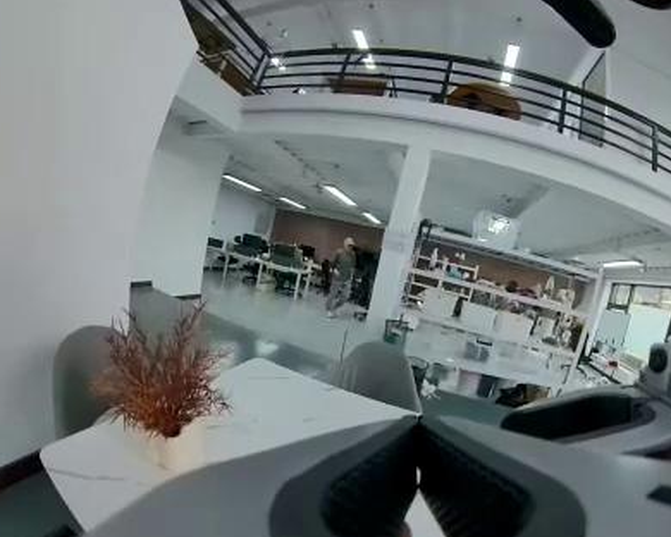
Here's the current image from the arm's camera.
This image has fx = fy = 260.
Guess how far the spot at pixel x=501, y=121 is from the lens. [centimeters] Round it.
Approx. 193 cm
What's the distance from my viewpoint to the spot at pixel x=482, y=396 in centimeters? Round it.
Approx. 237 cm
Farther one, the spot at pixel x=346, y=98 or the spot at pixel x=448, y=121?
The spot at pixel x=346, y=98
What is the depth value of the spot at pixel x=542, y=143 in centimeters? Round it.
Approx. 178 cm
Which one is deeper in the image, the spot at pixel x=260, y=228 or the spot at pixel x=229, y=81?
The spot at pixel x=260, y=228
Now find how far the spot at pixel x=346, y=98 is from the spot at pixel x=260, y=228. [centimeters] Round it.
Approx. 402 cm
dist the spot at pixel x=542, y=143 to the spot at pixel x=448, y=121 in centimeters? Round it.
Approx. 93 cm
